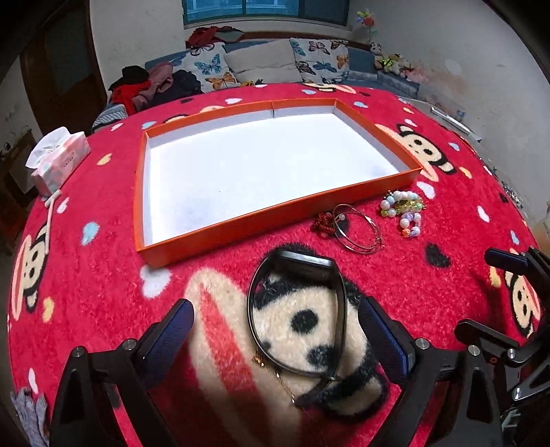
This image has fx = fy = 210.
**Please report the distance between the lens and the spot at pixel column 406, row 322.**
Roughly 131 mm.

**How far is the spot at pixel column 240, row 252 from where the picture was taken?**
162 mm.

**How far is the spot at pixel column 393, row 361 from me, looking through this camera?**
About 66 mm from the camera.

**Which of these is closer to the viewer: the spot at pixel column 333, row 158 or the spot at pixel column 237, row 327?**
The spot at pixel column 237, row 327, I think.

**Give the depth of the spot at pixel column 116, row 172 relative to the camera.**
It's roughly 220 mm from the lens.

